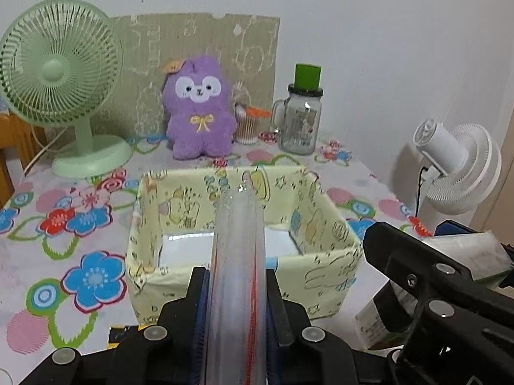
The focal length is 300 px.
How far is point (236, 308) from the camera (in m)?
0.086
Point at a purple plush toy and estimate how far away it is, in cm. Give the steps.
Position in the image: (195, 94)
Opposite edges: (168, 111), (229, 103)
Span in pixels = sqrt((229 - 168)**2 + (111 - 103)**2) = 62 px
True span ~ 12.2 cm
Distance = focal length * true span / span in pixels = 300 * 12.2 / 62 = 59.0 cm
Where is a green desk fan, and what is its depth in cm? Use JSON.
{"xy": [60, 54], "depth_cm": 35.0}
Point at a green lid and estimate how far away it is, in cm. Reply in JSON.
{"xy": [306, 74], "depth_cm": 53.4}
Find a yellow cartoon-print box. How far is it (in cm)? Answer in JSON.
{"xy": [176, 202], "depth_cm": 34.7}
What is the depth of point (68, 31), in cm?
34.2
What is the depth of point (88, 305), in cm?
28.5
